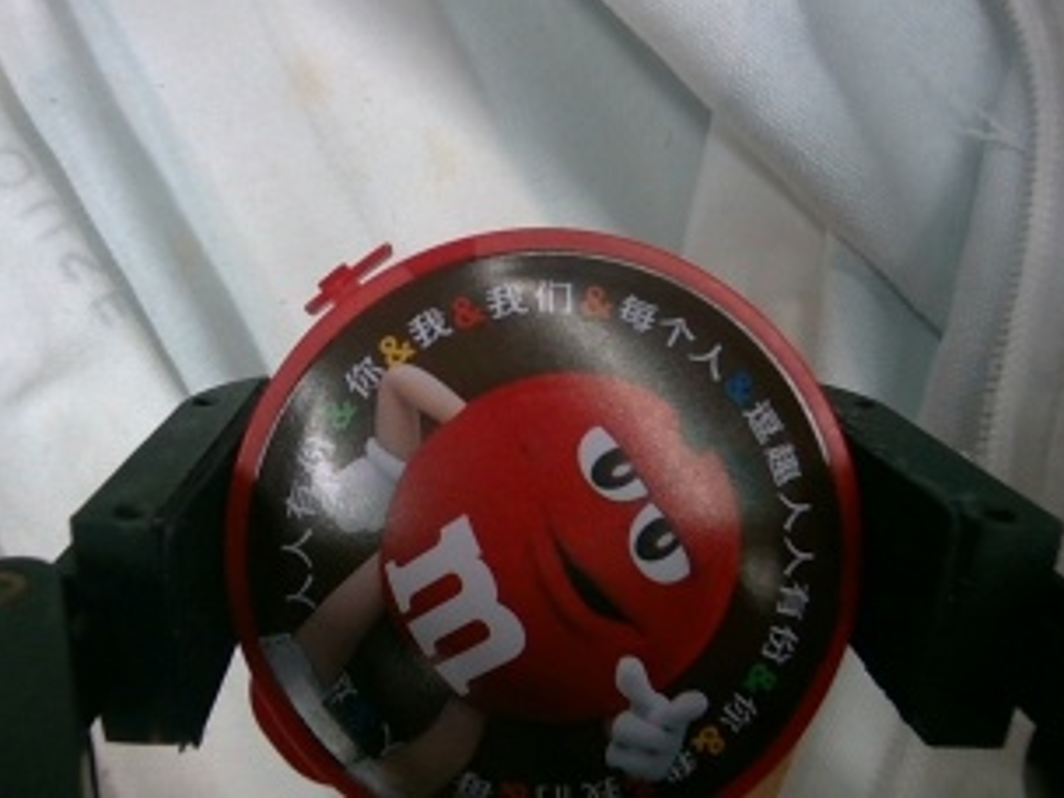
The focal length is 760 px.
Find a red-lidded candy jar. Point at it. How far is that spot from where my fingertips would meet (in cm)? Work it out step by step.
Where the fingertips would meet: pixel (517, 422), depth ≈ 11.2 cm
Red-lidded candy jar: pixel (547, 516), depth ≈ 6.5 cm
Ahead = object depth - fingertip depth = 6.5 - 11.2 = -4.7 cm
Right of the fingertips ≈ -0.1 cm
Down from the fingertips ≈ 0.5 cm
Total distance = sqrt(ahead^2 + right^2 + down^2) = sqrt((-4.7)^2 + (-0.1)^2 + 0.5^2) = 4.7 cm
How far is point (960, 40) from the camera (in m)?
0.116
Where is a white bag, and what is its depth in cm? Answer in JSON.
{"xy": [36, 204], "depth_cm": 15.0}
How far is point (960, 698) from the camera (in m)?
0.064
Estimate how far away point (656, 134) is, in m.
0.167
